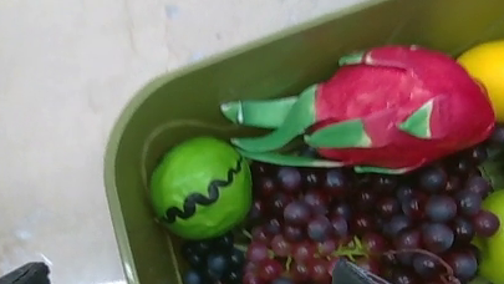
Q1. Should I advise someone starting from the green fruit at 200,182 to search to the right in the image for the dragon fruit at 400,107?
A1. yes

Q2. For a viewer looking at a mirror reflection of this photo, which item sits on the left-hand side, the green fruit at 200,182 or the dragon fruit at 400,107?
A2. the dragon fruit

